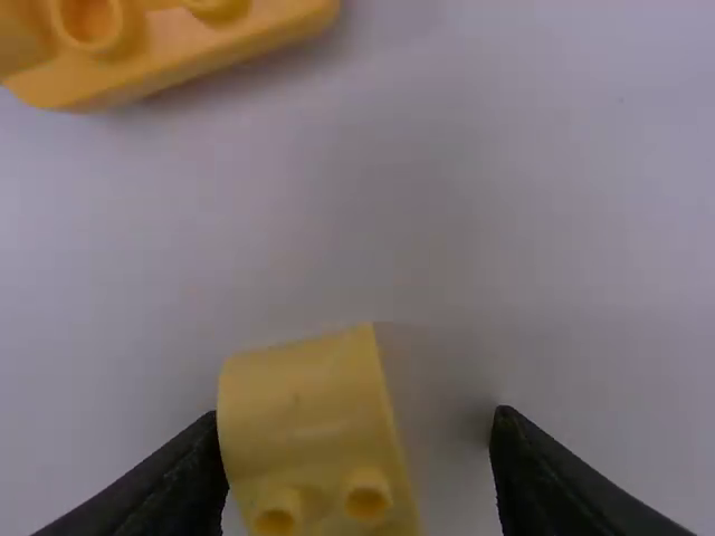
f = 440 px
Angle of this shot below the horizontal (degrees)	76
